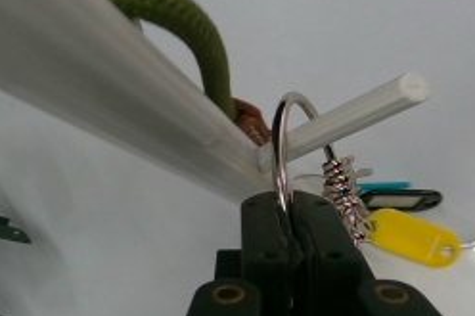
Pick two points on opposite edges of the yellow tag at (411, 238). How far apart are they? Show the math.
Actual size ~ 2.1 cm
Edges: (406, 257), (418, 219)
Size in pixels = sqrt((418 - 406)**2 + (257 - 219)**2) = 40 px
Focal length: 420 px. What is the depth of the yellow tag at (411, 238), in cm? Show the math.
Depth = focal length * actual size / size in pixels = 420 * 2.1 / 40 = 22.1 cm
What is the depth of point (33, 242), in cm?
32.8
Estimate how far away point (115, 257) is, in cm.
29.9
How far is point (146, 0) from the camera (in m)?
0.07
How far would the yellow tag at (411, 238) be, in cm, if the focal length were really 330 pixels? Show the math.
Depth = focal length * actual size / size in pixels = 330 * 2.1 / 40 = 17.3 cm
